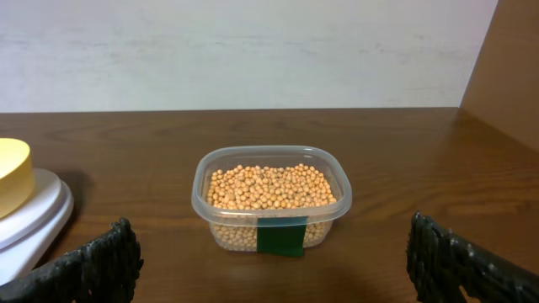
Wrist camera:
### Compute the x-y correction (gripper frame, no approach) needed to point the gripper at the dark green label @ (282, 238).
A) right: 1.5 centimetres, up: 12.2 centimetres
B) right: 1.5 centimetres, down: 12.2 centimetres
B)

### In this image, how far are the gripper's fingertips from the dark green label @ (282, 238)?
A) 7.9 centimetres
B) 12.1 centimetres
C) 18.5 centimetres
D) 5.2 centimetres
C)

